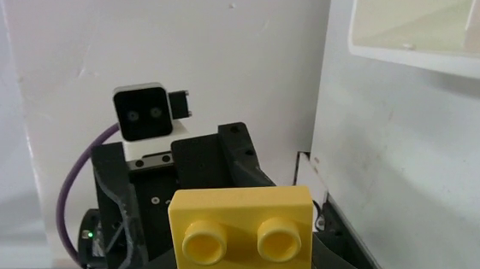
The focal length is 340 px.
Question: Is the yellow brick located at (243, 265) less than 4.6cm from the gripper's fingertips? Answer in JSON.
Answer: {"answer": false}

